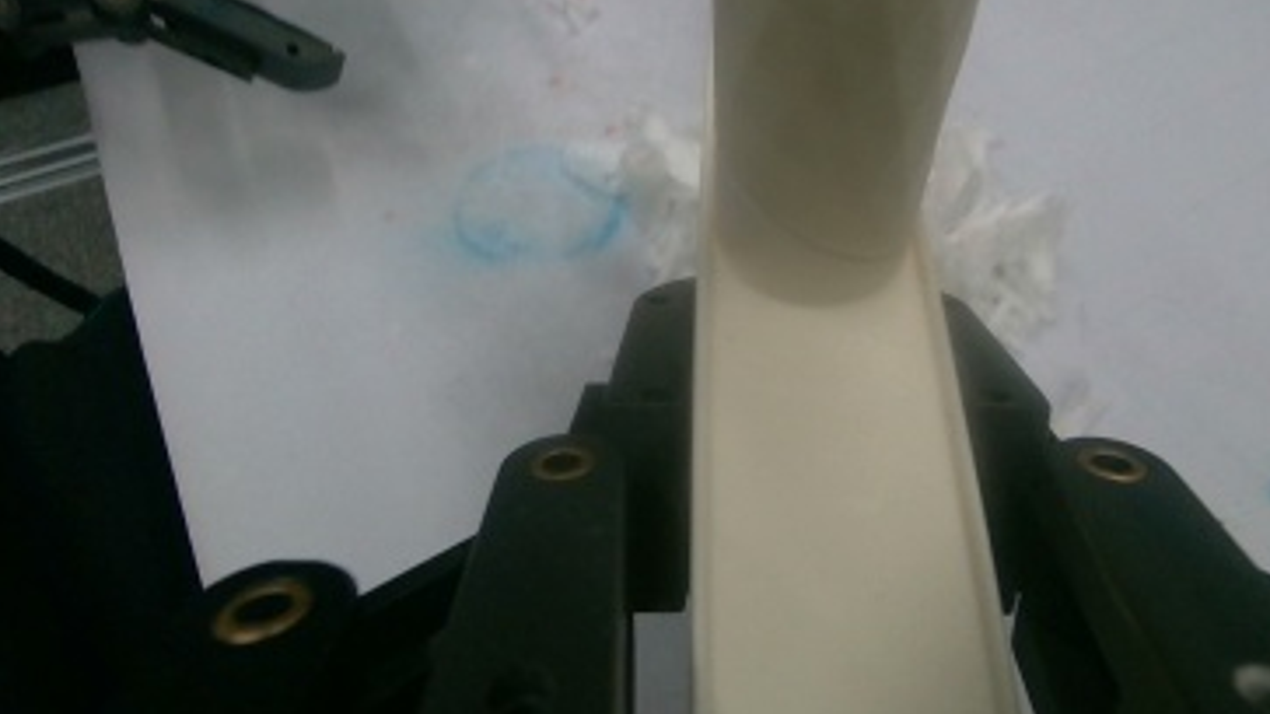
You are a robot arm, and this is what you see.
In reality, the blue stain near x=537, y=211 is 4.9 centimetres wide.
